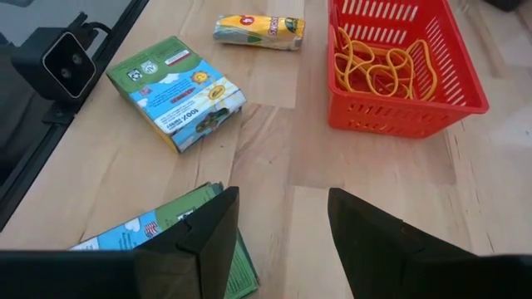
> What left-right shift would put the TCP in line with the green-blue packet seen at (129,235)? Roughly is fine.
left 9 centimeters
> From the wrist camera, does the small yellow packet seen at (259,30) show up left or right of the gripper?
left
> To aim at the small yellow packet seen at (259,30), must I shift up or down in what my camera sees?
up
